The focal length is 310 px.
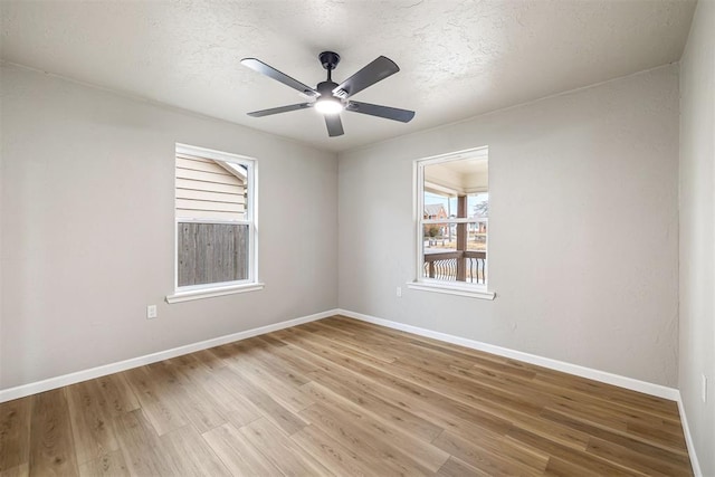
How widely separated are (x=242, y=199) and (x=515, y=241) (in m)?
3.22

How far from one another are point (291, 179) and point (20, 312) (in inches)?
114

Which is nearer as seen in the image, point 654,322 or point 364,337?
point 654,322

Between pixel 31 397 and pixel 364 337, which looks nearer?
pixel 31 397

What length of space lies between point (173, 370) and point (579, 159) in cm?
417

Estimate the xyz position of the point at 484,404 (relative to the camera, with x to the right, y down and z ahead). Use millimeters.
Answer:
(943, 1237, 2314)

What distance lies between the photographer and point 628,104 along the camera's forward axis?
2561 millimetres

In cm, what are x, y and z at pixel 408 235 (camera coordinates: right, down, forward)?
(67, -4, 411)

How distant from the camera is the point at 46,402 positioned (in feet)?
7.63

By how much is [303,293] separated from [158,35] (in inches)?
129

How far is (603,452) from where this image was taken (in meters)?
1.81

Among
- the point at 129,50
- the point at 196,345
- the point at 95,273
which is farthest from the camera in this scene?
the point at 196,345

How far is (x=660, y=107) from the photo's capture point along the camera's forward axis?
2.43 m

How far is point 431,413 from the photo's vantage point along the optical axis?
220 centimetres

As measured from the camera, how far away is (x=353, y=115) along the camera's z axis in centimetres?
339

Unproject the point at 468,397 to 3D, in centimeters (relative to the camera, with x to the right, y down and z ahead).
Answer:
(87, 124, 243)

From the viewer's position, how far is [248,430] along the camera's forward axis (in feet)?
6.59

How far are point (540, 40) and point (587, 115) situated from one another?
1.06 m

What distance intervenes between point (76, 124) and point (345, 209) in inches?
124

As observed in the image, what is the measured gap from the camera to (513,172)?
319cm

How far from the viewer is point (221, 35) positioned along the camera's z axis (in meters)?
2.06

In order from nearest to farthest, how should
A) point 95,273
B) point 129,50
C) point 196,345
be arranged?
point 129,50 < point 95,273 < point 196,345
